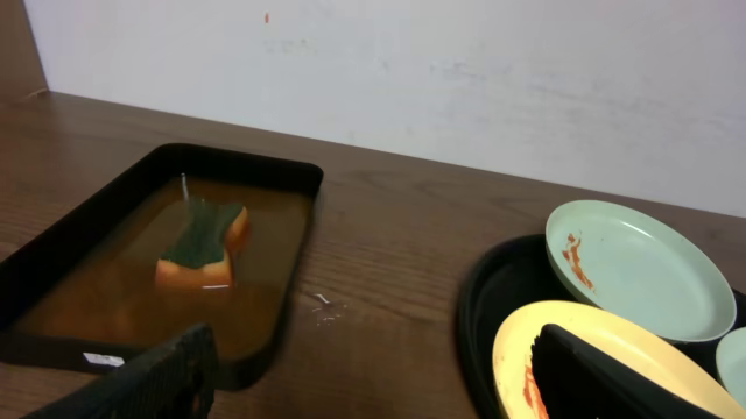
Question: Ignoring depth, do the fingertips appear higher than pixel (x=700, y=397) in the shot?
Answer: yes

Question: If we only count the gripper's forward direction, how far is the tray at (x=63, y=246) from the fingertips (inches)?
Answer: 7.0 inches

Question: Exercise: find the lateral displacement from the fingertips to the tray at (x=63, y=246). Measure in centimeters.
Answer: left by 24.2 centimeters

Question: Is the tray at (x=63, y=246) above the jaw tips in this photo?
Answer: yes

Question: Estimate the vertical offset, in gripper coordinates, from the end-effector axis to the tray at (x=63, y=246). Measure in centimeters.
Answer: down by 8.1 centimeters

